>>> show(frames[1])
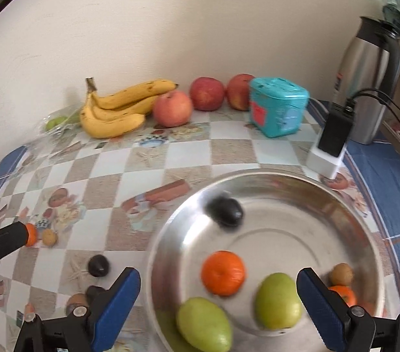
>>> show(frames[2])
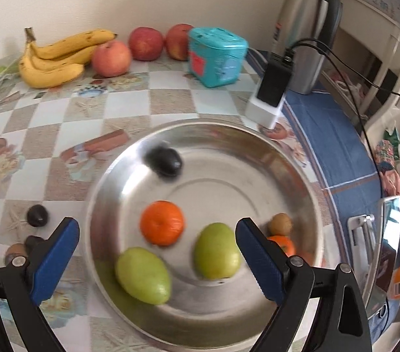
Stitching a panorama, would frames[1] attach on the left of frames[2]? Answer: Yes
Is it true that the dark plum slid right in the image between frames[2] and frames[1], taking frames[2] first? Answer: Yes
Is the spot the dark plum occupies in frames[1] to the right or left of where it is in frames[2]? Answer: Right
